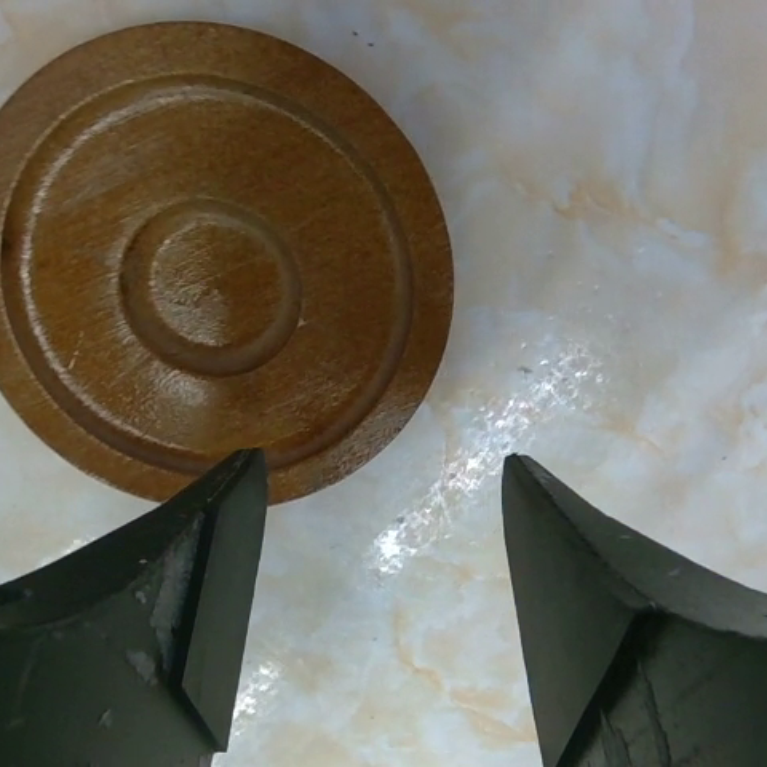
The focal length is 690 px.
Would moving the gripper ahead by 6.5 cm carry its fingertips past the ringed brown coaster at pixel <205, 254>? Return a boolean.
true
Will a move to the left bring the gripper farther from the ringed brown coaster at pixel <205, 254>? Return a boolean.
false
